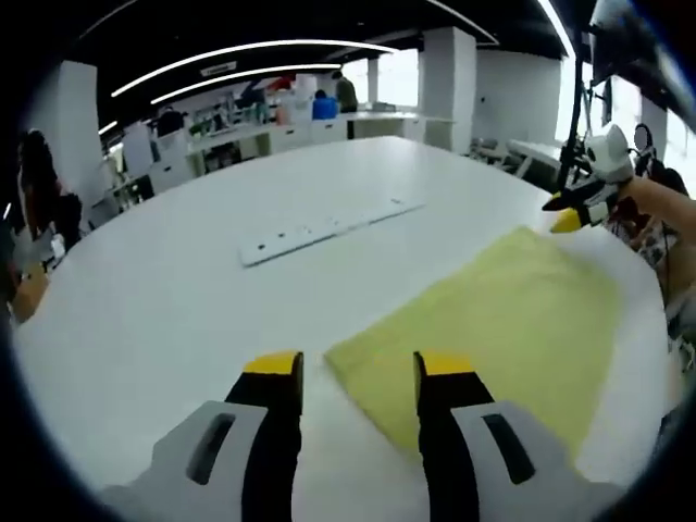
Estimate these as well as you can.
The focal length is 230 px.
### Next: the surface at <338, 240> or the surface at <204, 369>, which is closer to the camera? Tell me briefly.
The nearer one is the surface at <204, 369>.

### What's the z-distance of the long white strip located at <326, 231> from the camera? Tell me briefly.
About 12 inches from the camera.

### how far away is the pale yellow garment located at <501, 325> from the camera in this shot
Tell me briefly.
Depth: 7 inches.

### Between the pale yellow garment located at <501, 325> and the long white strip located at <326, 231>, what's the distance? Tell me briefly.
Around 10 inches.

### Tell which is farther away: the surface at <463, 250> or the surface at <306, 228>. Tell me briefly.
The surface at <306, 228> sits farther back.

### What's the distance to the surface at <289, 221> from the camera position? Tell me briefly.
Maybe 13 inches.

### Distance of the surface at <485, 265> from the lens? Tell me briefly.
10 inches from the camera.

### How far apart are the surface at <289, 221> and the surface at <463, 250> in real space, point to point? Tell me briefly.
It's about 10 inches.

